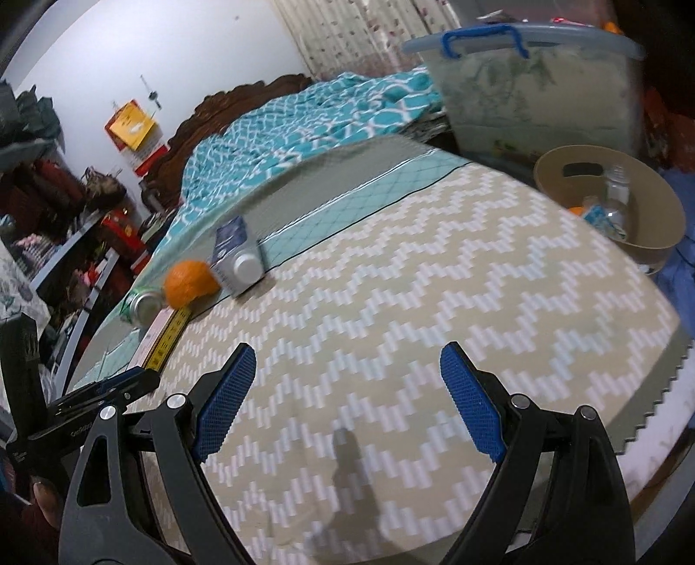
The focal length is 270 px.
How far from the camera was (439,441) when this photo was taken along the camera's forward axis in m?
0.11

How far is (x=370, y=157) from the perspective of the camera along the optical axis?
41.5 cm

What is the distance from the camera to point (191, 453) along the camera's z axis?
5.1 centimetres

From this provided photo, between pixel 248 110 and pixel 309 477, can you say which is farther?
pixel 248 110

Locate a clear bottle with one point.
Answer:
[617,191]

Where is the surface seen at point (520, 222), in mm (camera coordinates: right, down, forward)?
(140, -46, 181)

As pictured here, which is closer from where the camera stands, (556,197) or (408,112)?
(556,197)

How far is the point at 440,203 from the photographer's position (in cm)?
24.5

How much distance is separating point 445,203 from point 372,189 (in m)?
0.12

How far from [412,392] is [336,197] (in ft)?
0.93

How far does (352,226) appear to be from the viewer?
0.28m

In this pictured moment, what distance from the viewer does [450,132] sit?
535 mm

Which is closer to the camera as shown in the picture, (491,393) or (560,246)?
(491,393)

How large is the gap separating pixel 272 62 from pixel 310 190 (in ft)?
7.47

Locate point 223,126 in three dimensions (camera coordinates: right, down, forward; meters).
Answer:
(-1.030, -1.262, 1.782)

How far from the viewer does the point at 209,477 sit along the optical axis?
0.445 ft

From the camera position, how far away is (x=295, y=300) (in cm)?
23.2

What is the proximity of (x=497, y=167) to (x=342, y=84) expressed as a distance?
49.10 inches
